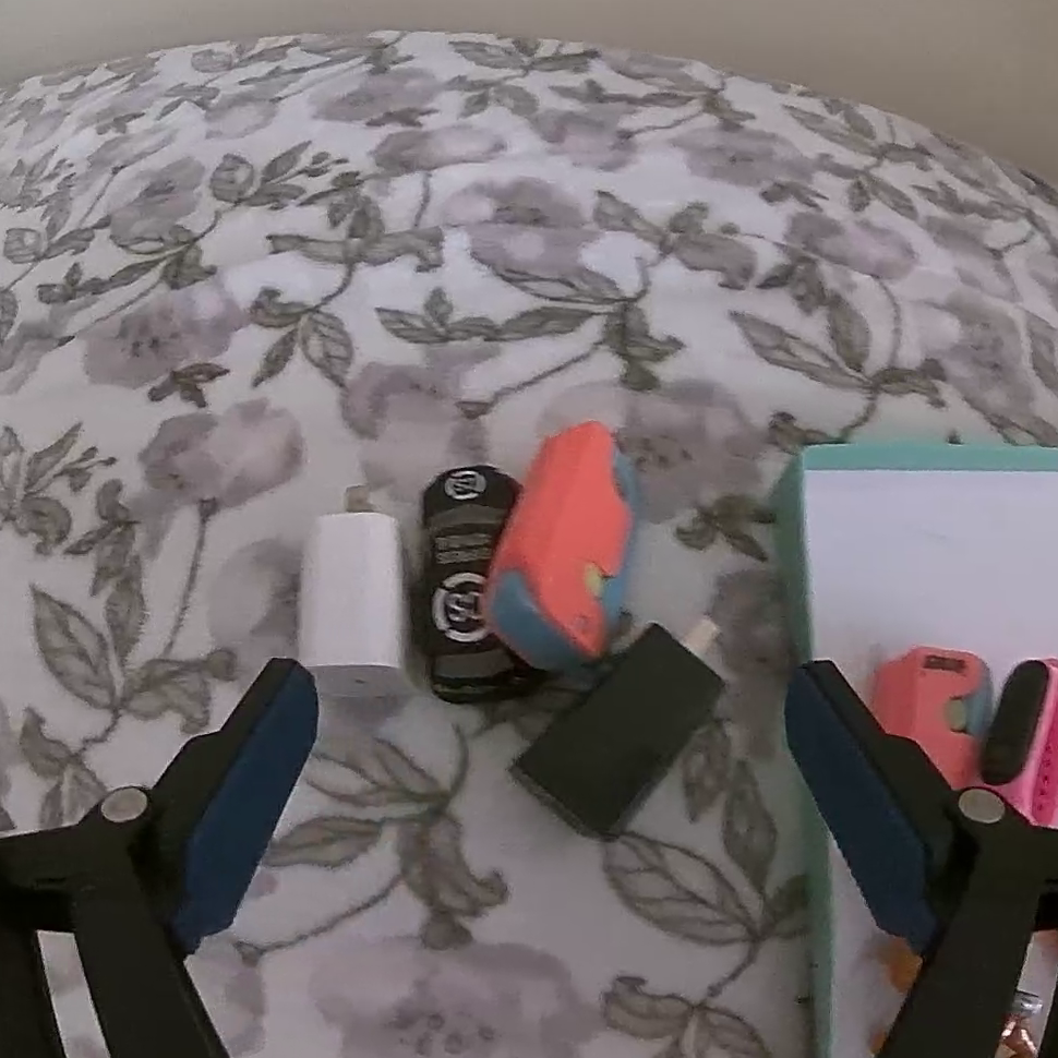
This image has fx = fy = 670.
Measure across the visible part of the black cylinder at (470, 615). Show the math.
Actual span ≈ 7.2 cm
Edge pixels: (454, 468), (481, 704)
Span in pixels = √((481 − 454)² + (704 − 468)²) = 238 px
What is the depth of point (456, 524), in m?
0.190
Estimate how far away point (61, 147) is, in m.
0.333
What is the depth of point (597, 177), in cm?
29.4
